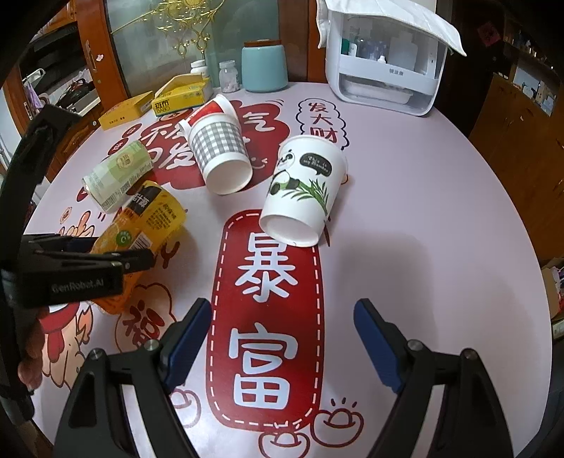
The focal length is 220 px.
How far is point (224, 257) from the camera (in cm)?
20.0
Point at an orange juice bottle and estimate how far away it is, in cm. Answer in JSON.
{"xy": [153, 214], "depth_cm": 16.7}
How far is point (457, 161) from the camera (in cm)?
29.2
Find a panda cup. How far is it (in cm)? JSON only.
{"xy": [310, 169], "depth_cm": 17.0}
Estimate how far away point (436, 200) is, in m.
0.24
